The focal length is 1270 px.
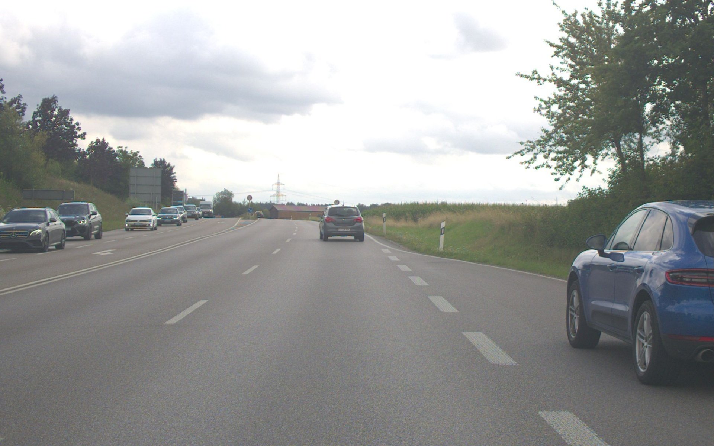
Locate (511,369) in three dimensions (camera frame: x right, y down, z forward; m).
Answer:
(1.45, 1.39, 11.78)

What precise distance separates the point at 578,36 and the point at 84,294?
2534 centimetres

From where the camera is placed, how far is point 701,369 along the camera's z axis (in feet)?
32.7

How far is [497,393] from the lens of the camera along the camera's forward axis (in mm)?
10449

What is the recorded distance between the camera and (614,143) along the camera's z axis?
1513 inches

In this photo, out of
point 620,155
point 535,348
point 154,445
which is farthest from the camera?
point 620,155

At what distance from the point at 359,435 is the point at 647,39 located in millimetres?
31675

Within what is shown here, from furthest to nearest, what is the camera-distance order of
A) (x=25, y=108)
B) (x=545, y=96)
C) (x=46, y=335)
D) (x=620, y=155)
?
(x=25, y=108) → (x=545, y=96) → (x=620, y=155) → (x=46, y=335)

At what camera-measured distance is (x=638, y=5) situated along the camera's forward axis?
3673 cm

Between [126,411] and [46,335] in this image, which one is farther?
[46,335]

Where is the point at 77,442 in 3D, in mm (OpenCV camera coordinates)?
(-1772, 1423, 8141)

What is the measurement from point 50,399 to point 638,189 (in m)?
31.6

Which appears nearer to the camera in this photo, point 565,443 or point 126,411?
point 565,443

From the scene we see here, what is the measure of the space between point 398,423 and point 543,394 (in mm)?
1909

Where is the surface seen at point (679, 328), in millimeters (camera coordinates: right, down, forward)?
(2626, 883, 10285)

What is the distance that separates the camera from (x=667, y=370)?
10.4m

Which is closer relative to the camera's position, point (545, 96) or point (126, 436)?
point (126, 436)

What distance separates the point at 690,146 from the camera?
36.7 meters

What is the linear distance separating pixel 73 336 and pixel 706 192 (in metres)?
24.0

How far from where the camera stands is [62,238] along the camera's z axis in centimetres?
4248

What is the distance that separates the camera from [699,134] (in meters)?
36.4

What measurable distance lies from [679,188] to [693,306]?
1029 inches

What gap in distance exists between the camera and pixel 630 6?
41.5m
